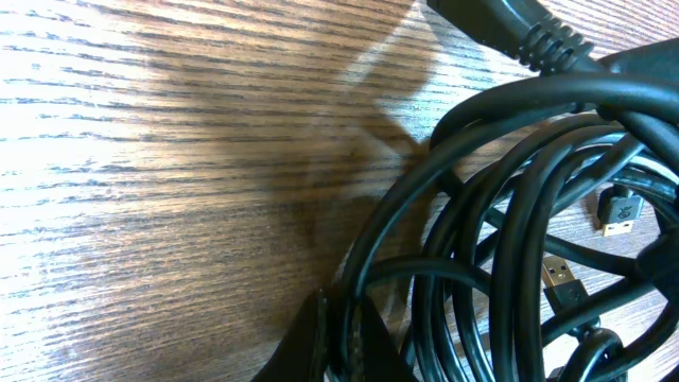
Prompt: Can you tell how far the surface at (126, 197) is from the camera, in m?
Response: 0.070 metres.

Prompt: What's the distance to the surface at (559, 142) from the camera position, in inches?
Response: 3.3 inches.

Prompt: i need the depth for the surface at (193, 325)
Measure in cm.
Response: 8.2 centimetres.

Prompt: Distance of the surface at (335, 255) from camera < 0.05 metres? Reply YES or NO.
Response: NO.

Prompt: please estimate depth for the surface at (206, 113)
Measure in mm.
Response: 74 millimetres.

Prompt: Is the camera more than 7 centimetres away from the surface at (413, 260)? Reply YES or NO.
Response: YES.

